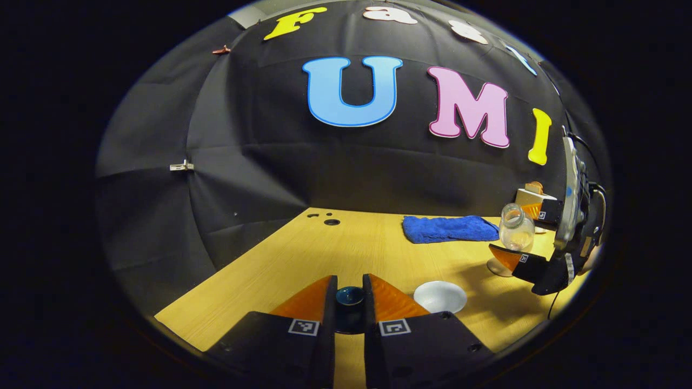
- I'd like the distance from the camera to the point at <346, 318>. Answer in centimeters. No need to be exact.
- ~9 cm
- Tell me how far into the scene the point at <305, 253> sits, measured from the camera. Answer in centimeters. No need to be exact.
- ~38 cm
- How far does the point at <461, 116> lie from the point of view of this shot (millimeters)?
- ~414 mm
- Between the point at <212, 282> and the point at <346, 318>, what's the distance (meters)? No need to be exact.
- ~0.29 m
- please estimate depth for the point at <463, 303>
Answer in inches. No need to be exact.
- ~6 in
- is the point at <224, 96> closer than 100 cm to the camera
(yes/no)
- yes
